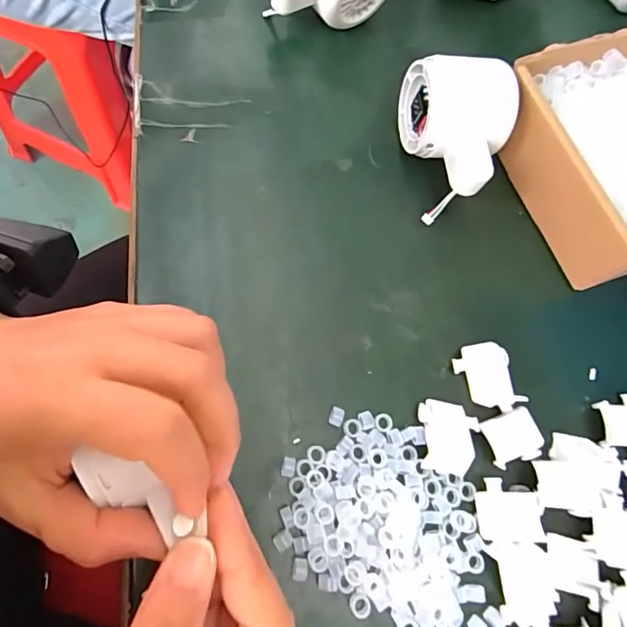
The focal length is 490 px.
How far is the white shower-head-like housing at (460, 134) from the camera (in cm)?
29.3
